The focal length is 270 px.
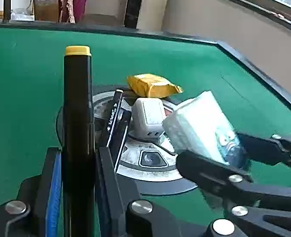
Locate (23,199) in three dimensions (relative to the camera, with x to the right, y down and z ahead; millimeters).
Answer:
(-40, 29, 81)

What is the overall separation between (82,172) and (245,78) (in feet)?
2.021

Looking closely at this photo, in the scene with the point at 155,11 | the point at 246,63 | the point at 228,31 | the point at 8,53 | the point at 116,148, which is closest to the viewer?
the point at 116,148

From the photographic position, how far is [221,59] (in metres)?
0.724

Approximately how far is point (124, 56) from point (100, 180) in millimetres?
495

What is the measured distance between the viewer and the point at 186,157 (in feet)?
0.537

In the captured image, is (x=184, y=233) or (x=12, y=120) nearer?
(x=184, y=233)

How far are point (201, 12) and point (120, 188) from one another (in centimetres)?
196.4

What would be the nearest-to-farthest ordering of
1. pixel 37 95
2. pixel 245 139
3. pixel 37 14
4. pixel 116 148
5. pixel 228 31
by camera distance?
pixel 245 139
pixel 116 148
pixel 37 95
pixel 37 14
pixel 228 31

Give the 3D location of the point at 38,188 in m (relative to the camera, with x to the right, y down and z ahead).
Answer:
(-0.036, 0.025, 0.085)

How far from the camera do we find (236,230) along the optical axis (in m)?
0.076

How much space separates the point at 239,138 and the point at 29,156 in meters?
0.215

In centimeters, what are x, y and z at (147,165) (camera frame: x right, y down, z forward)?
(0.4, 5.4, 31.3)

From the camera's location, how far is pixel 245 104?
20.58 inches

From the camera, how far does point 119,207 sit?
0.268 ft

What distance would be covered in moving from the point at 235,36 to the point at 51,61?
4.651 feet

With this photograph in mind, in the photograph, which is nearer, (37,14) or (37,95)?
(37,95)

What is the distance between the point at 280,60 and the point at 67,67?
1.465m

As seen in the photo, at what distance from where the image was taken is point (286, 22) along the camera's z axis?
1.228m

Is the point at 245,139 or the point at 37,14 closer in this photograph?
the point at 245,139

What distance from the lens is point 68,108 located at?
0.112 meters

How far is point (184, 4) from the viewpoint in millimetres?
1993

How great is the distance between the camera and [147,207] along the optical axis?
0.084 metres
